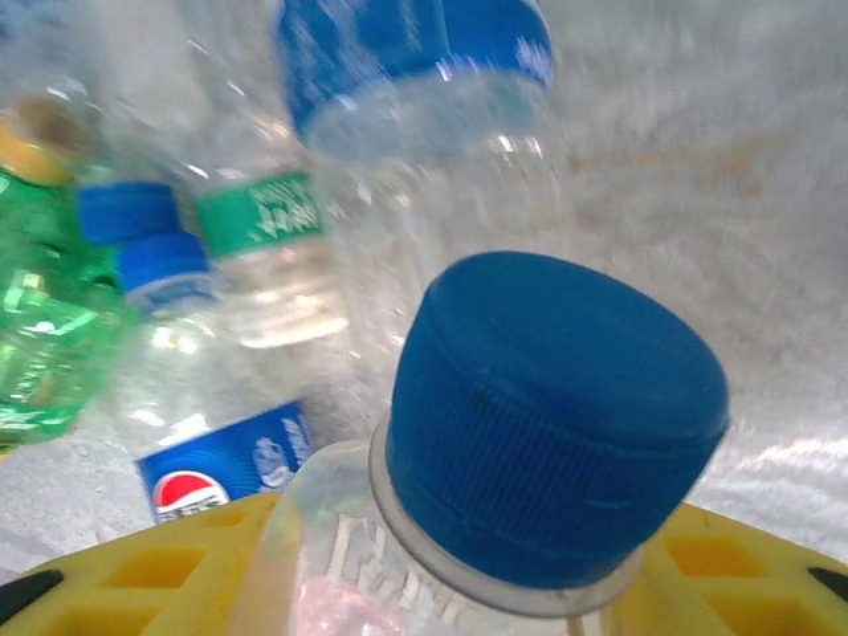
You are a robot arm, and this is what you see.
Q: What's the actual width across the blue cap seen at (561, 404)?
A: 1.3 in.
Q: Compute the depth of the blue cap seen at (561, 404) in camera coordinates.
A: 1.9 in.
